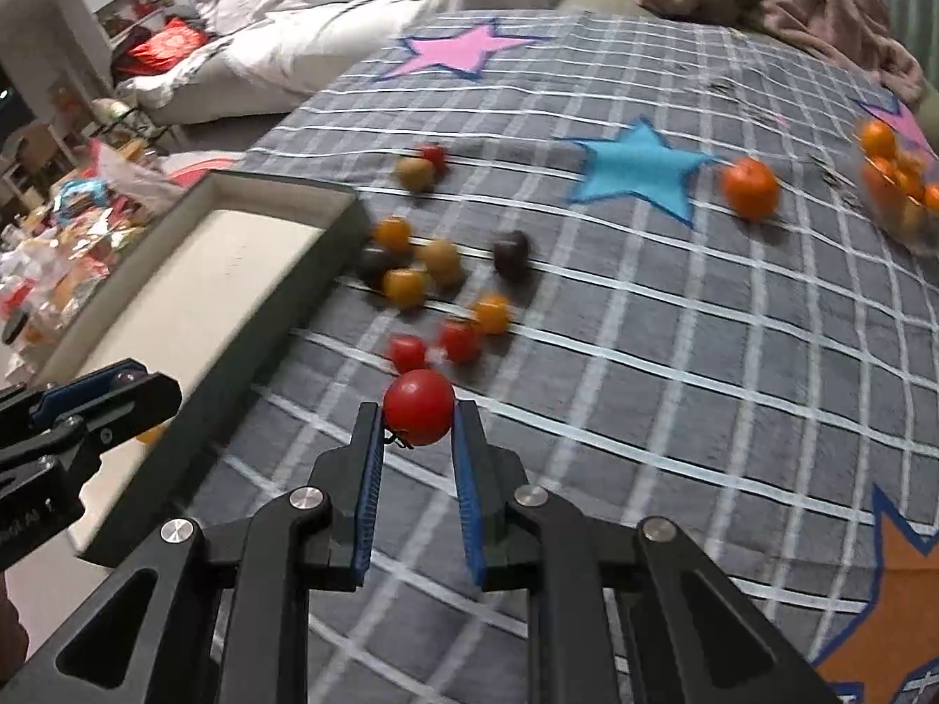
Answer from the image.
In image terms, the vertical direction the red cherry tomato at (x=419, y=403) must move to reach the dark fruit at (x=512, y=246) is up.
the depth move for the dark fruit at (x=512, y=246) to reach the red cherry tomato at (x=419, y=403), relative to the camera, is closer
